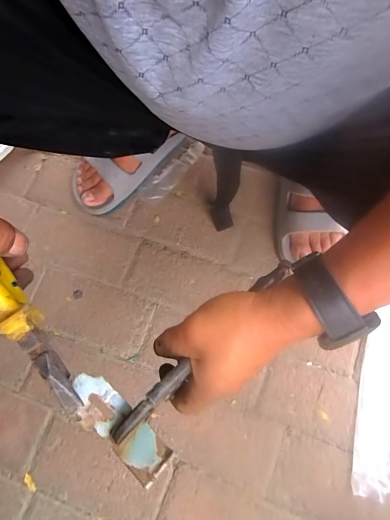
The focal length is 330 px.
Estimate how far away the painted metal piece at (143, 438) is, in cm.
24.6
